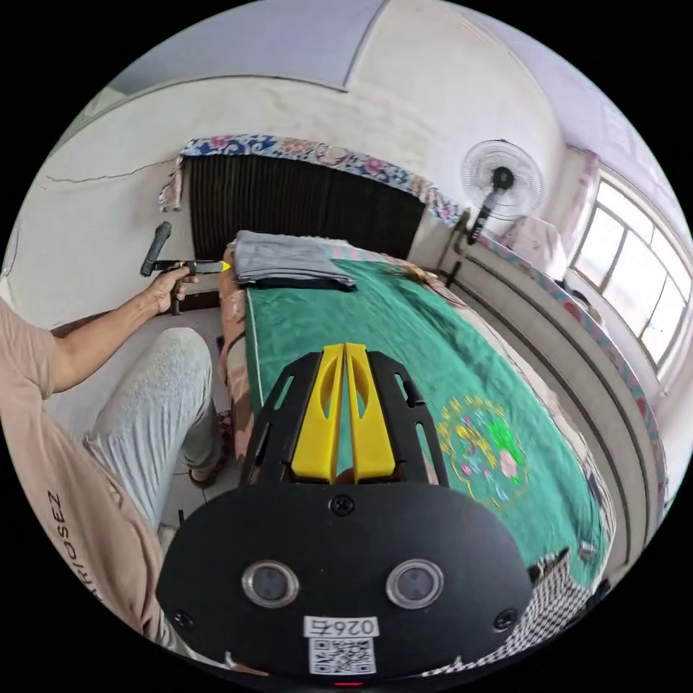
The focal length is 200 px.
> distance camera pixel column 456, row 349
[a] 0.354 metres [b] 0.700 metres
[b] 0.700 metres
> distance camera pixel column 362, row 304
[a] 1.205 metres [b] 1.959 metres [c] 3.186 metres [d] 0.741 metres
[d] 0.741 metres
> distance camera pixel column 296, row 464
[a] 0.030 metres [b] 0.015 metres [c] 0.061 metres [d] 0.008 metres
[c] 0.061 metres
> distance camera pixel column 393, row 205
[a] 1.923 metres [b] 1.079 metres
[b] 1.079 metres
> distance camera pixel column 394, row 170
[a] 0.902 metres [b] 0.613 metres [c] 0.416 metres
[a] 0.902 metres
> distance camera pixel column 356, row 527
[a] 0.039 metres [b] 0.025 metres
[a] 0.039 metres
